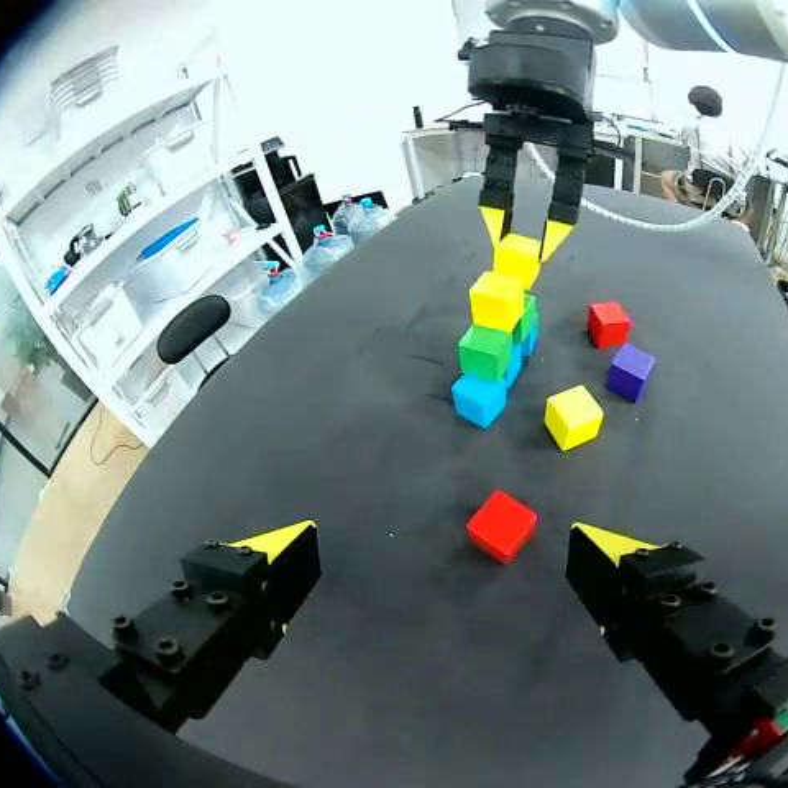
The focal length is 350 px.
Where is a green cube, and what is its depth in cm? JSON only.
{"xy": [485, 352], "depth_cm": 23.6}
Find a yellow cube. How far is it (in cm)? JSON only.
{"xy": [573, 411], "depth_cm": 22.7}
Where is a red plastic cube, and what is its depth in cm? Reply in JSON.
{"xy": [503, 524], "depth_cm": 18.7}
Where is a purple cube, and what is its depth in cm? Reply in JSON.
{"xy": [631, 368], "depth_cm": 24.1}
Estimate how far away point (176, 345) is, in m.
0.896
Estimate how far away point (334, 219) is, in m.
1.811
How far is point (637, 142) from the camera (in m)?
1.608
